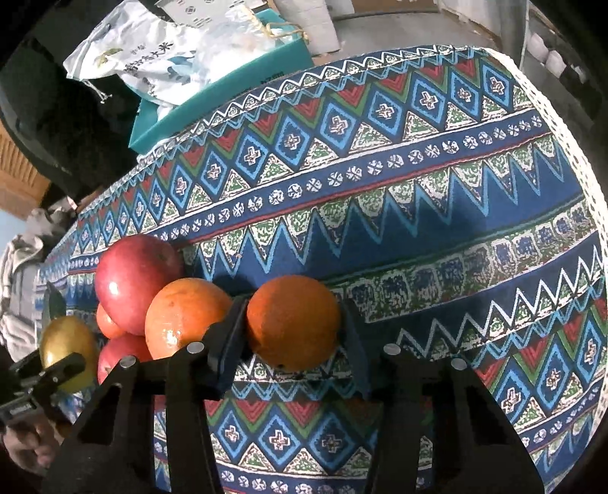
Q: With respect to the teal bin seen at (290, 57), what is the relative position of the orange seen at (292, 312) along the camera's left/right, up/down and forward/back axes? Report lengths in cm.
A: 0.5 cm right, 30.4 cm down, 16.6 cm back
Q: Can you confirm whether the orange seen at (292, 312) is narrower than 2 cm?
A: no
